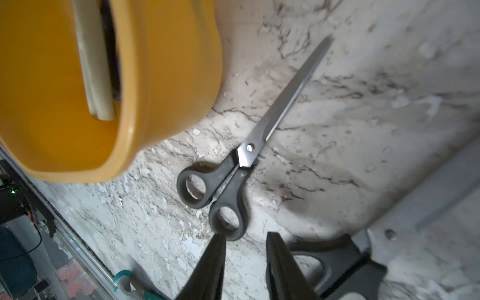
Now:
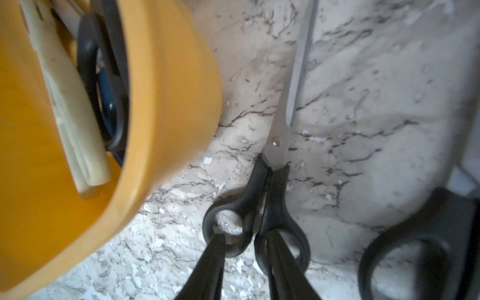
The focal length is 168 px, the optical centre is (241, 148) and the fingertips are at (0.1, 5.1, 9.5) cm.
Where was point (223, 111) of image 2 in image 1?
[218, 98]
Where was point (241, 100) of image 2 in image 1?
[236, 97]
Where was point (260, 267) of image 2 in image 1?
[209, 223]
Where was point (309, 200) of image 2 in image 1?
[260, 197]
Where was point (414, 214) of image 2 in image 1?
[324, 241]
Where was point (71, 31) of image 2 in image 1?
out of view
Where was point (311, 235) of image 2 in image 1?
[252, 219]
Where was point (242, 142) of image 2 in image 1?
[226, 131]
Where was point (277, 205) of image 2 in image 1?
[234, 190]
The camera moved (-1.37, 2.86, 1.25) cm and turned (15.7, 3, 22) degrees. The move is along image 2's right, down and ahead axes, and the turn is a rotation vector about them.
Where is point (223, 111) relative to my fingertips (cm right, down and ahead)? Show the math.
In image 1: (218, 98)
Lens distortion: small
With the camera's turn undone = (218, 98) rotated by (-15.7, -3, -22) degrees = (202, 158)
Disparity in y = 158 - 111 = 47 px
Pixels from centre = 158 - 148 = 10 px
Depth = (focal length * move down - pixels from centre * move ahead) / disparity = (168 * 2.86 - 10 * 1.25) / 47 = (480.48 - 12.5) / 47 = 467.98 / 47 = 10.0 cm
Right of the camera = (x - centre x) * depth / focal length = (223 - 241) * 10.0 / 168 = -1.1 cm
Down from the camera = (y - centre y) * depth / focal length = (111 - 148) * 10.0 / 168 = -2.2 cm
Offset = (right, down, depth) - fingertips = (-1.1, -2.2, 10.0) - (0.1, 5.1, 9.5) = (-1.2, -7.3, 0.5) cm
If I closed now, would that point be between the fingertips? no
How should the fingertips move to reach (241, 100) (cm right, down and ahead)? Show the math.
In image 1: (236, 97)
Lens distortion: small
With the camera's turn undone = (236, 97) rotated by (-15.7, -3, -22) degrees = (218, 150)
Disparity in y = 150 - 100 = 50 px
Pixels from centre = 150 - 148 = 2 px
Depth = (focal length * move down - pixels from centre * move ahead) / disparity = (168 * 2.86 - 2 * 1.25) / 50 = (480.48 - 2.5) / 50 = 477.98 / 50 = 9.6 cm
Right of the camera = (x - centre x) * depth / focal length = (241 - 241) * 9.6 / 168 = 0.0 cm
Down from the camera = (y - centre y) * depth / focal length = (100 - 148) * 9.6 / 168 = -2.7 cm
Offset = (right, down, depth) - fingertips = (0.0, -2.7, 9.6) - (0.1, 5.1, 9.5) = (-0.1, -7.8, 0.1) cm
If I closed now, would that point be between the fingertips? no
